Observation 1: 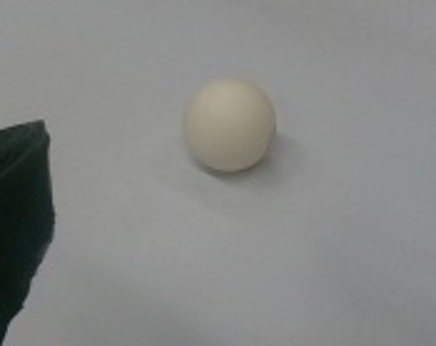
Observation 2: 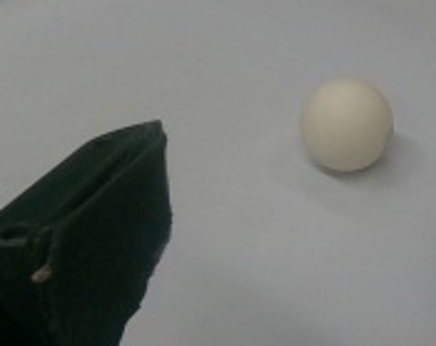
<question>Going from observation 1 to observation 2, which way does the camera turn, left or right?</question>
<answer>left</answer>
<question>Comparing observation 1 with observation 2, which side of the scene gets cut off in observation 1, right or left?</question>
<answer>left</answer>
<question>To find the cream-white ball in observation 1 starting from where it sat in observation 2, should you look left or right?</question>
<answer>left</answer>
